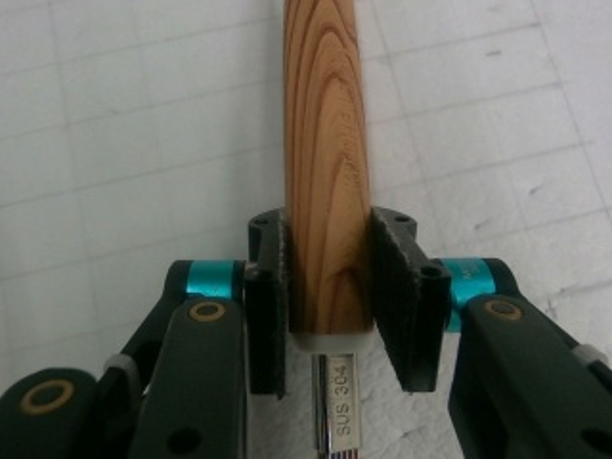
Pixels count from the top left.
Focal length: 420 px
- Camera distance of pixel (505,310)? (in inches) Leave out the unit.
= 2.8
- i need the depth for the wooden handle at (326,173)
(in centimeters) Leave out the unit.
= 8.7
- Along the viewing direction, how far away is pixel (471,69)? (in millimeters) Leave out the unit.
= 124
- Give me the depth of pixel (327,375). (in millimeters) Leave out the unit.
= 82
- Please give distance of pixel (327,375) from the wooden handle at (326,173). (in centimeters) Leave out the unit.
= 4.1
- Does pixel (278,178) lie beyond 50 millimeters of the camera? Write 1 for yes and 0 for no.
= 1
